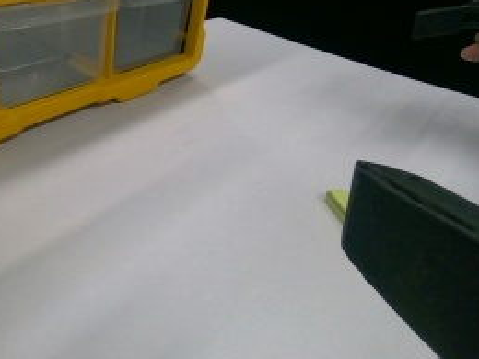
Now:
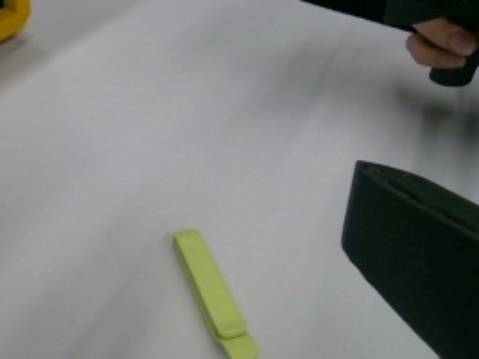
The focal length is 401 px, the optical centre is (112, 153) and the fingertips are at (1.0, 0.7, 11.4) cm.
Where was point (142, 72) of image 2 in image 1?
[282, 106]
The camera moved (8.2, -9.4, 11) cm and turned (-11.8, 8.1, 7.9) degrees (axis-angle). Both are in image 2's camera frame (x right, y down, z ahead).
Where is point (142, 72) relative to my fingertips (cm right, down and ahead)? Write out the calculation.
In image 1: (282, 106)
Lens distortion: small
Without the rotation = (282, 106) rotated by (11.8, -8.1, -7.9) degrees = (212, 4)
Parallax in x = 212 - 142 = 70 px
Pixels from centre = 212 - 112 = 100 px
Depth = (focal length × move right - pixels from centre × move ahead) / parallax = (401 × 8.2 - 100 × 11) / 70 = (3288.2 - 1100) / 70 = 2188.2 / 70 = 31.3 cm
Right of the camera = (x - centre x) × depth / focal length = (142 - 112) × 31.3 / 401 = 2.3 cm
Down from the camera = (y - centre y) × depth / focal length = (72 - 153) × 31.3 / 401 = -6.3 cm
From the fingertips = (right, down, depth) - fingertips = (2.3, -6.3, 31.3) - (1.0, 0.7, 11.4) = (1.3, -7.0, 19.9) cm
Between the fingers? no
